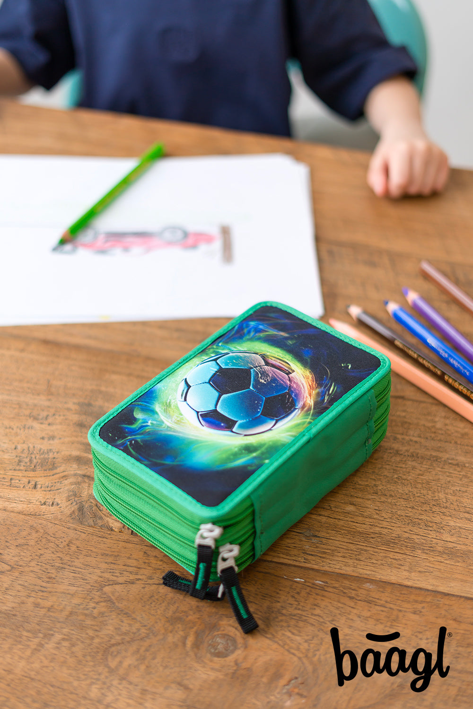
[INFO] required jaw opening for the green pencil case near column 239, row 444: 11 centimetres
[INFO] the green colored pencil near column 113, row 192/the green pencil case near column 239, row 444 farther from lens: the green colored pencil
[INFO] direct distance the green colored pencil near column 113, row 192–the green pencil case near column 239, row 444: 38 centimetres
